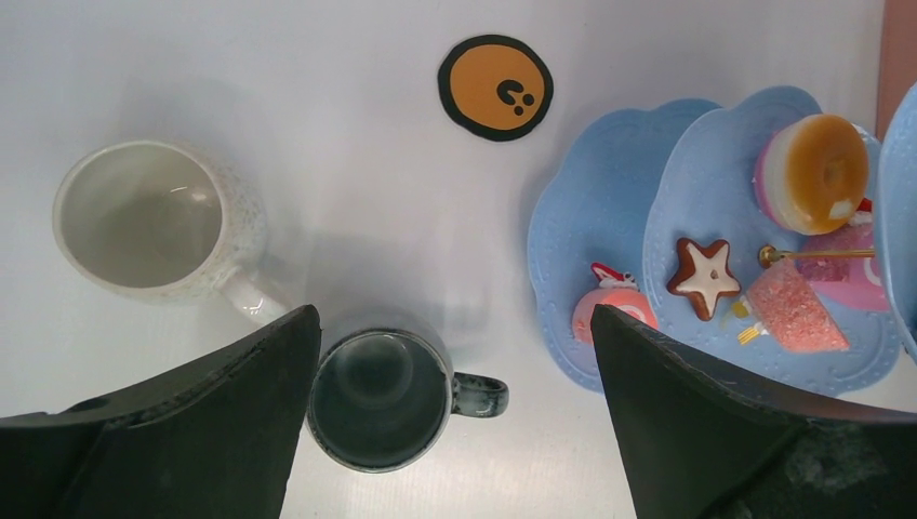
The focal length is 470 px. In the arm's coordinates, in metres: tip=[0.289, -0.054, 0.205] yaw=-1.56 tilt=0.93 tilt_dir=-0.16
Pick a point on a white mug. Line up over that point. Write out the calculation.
White mug: at (160, 226)
Going straight down, the gripper lands at: (397, 294)
Error right in the image ≈ -0.154 m
Error up in the image ≈ 0.046 m
Image right, in the arm's axes = (cos(yaw), sin(yaw)) = (cos(-1.56), sin(-1.56)) = (0.011, -1.000)
Image up, in the arm's axes = (-sin(yaw), cos(yaw)) = (1.000, 0.011)
Move = error right × image right + error up × image up = -0.154 × (0.011, -1.000) + 0.046 × (1.000, 0.011) = (0.044, 0.155) m
New position = tip + move = (0.289, -0.054) + (0.044, 0.155) = (0.333, 0.101) m
Distance to move = √(0.044² + 0.155²) = 0.161 m
Lined up before moving (within 0.02 m)? 0.161 ≥ 0.02, so no
